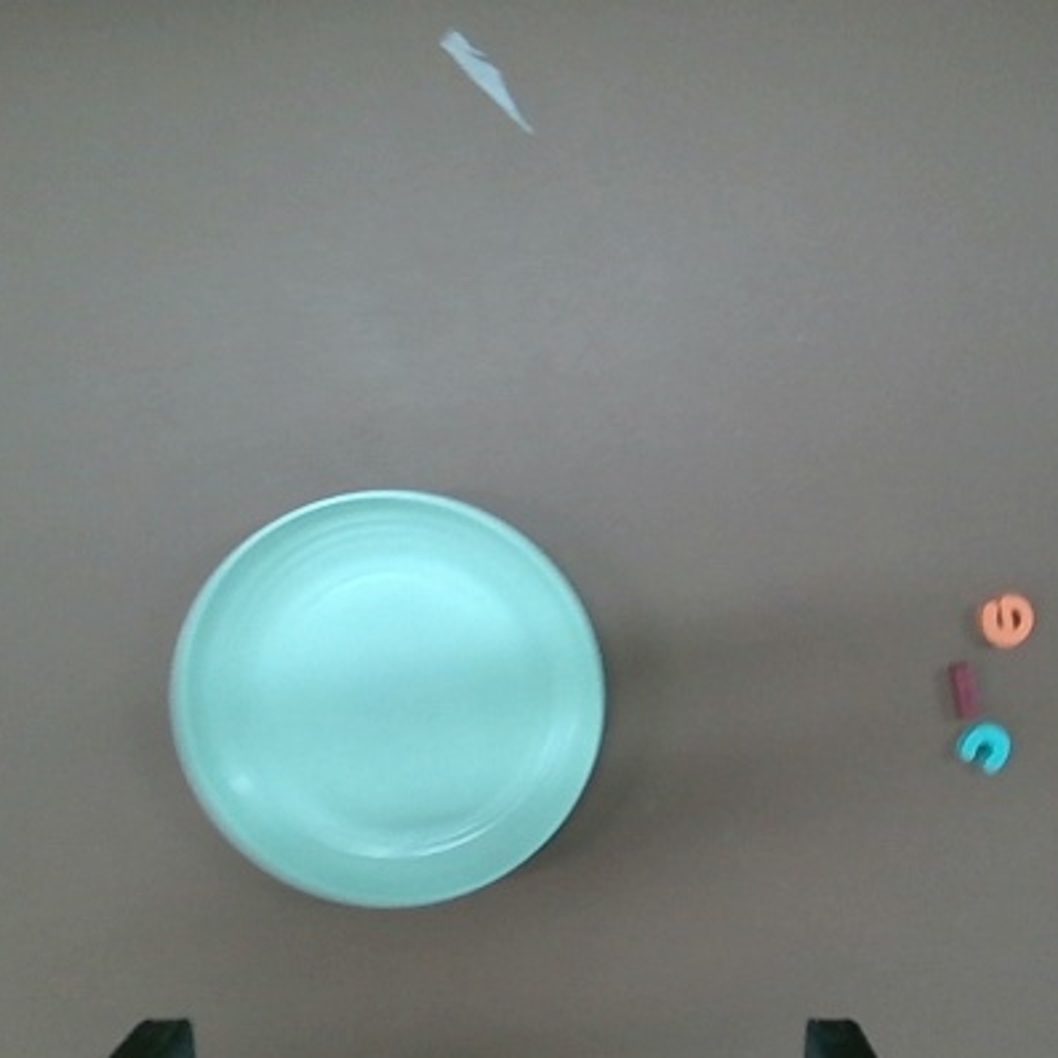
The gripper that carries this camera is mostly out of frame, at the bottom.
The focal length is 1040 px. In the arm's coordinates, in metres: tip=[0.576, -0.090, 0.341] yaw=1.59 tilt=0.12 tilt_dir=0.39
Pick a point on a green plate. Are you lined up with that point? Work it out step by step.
Green plate: at (390, 699)
Where the gripper would land: (515, 641)
Gap right in the picture ≈ -0.062 m
Gap up in the picture ≈ -0.027 m
Picture right, in the arm's axes = (cos(yaw), sin(yaw)) = (cos(1.59), sin(1.59)) = (-0.019, 1.000)
Picture up, in the arm's axes = (-sin(yaw), cos(yaw)) = (-1.000, -0.019)
Move = gap right × picture right + gap up × picture up = -0.062 × (-0.019, 1.000) + (-0.027) × (-1.000, -0.019) = (0.028, -0.061) m
Goal = tip + move = (0.576, -0.090) + (0.028, -0.061) = (0.604, -0.151) m
Length of the move = √(0.028² + (-0.061)²) = 0.067 m
Lined up (within 0.02 m)? 0.067 ≥ 0.02, so no
